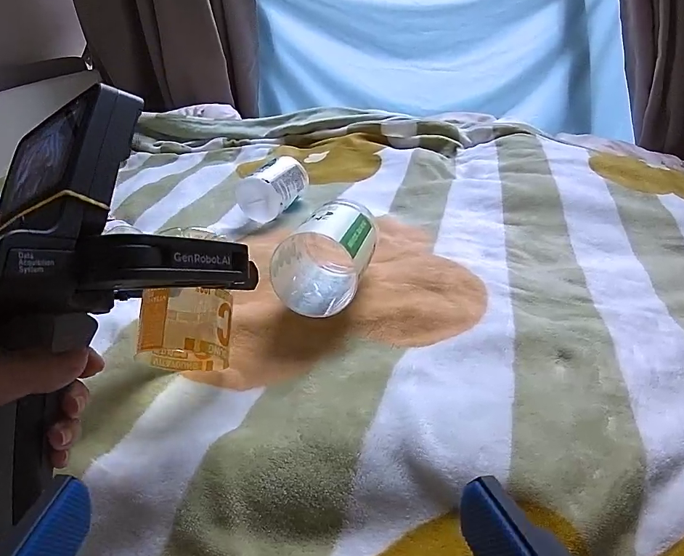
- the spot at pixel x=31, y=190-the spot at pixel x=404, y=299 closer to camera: the spot at pixel x=31, y=190
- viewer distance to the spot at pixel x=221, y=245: 7.8 inches
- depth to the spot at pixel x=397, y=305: 12.4 inches
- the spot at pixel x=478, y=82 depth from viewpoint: 45.3 inches
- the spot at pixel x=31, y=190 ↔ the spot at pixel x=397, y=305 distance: 9.5 inches
